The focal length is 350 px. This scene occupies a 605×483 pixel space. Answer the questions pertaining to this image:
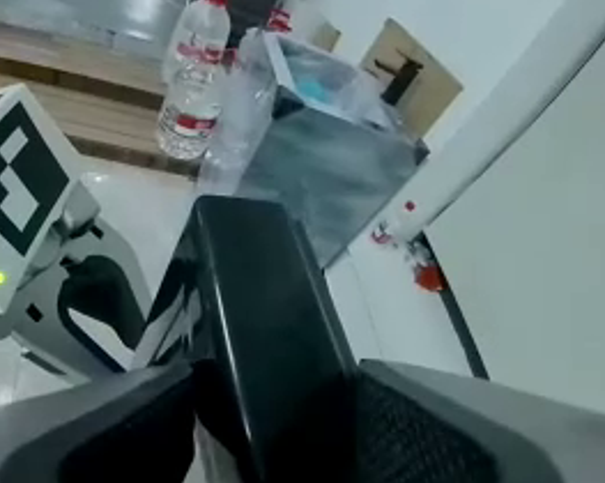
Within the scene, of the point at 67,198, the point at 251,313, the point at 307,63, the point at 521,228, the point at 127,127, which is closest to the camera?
the point at 251,313

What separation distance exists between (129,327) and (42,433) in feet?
0.672

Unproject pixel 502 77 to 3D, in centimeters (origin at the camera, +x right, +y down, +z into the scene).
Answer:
(56.8, -44.3, 84.0)

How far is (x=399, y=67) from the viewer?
1075 mm

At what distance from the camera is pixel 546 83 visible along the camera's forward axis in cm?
87.5

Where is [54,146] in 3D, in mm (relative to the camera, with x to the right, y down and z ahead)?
(-128, -47, 149)

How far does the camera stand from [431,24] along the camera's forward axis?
108.8 cm

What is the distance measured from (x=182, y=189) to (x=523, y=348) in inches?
57.81

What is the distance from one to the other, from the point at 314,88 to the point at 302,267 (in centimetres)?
109.5

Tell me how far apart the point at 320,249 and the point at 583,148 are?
3.085ft

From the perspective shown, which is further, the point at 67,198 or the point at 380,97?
the point at 380,97

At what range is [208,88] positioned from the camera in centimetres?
128.5

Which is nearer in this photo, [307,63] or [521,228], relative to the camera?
[521,228]

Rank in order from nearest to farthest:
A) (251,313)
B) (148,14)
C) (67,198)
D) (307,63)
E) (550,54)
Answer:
(251,313) < (67,198) < (550,54) < (307,63) < (148,14)

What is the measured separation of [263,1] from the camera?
1.768m

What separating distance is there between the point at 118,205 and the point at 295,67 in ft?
2.958

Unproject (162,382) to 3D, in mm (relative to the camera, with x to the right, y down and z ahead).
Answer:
(-35, 37, 84)

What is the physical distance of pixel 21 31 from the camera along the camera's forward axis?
1.297 metres

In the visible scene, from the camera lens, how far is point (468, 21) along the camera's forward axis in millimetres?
946

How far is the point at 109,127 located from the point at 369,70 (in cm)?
120.8

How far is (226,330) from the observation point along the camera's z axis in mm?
99

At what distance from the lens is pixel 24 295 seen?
16.0 cm

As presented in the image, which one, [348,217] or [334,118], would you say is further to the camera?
[348,217]
